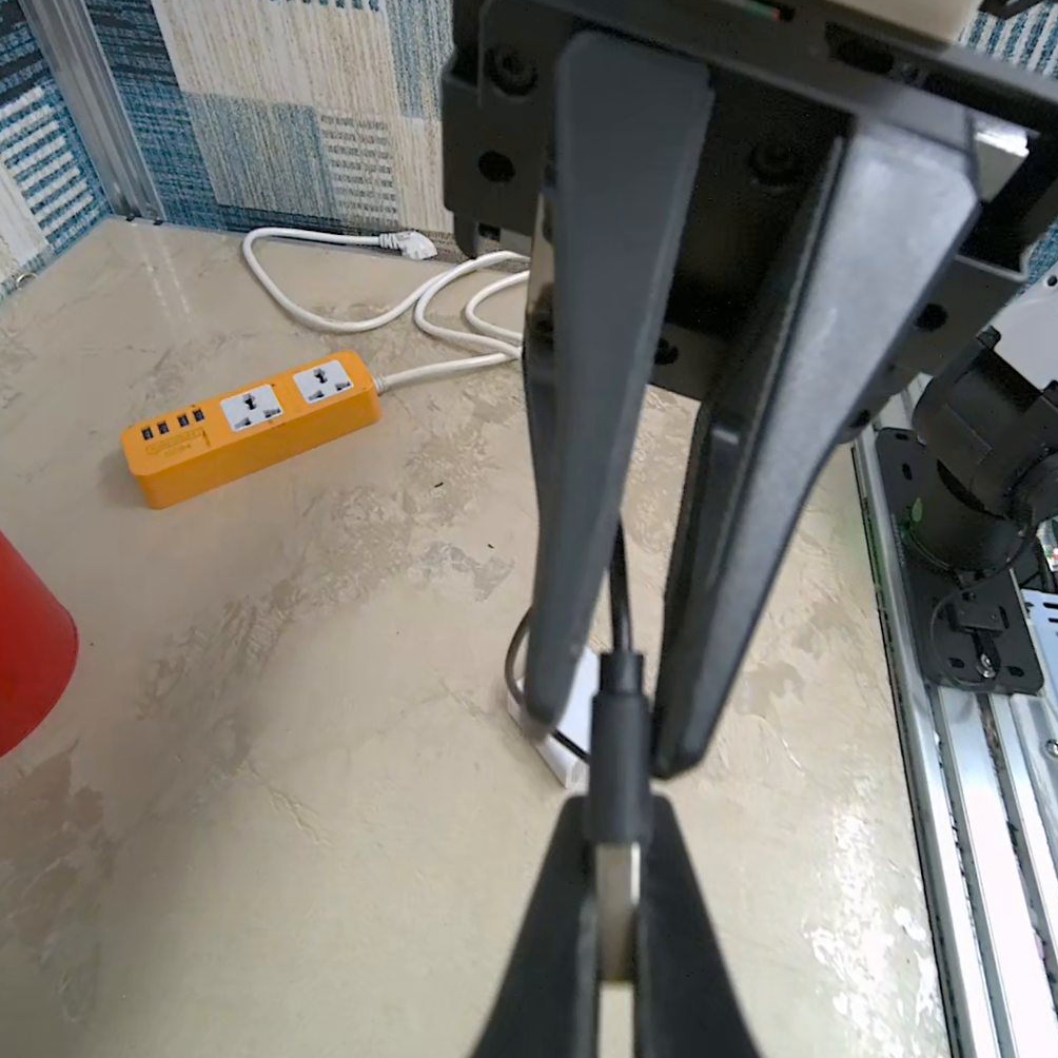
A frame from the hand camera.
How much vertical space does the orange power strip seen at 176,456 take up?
3.1 centimeters
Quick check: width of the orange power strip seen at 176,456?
5.5 centimeters
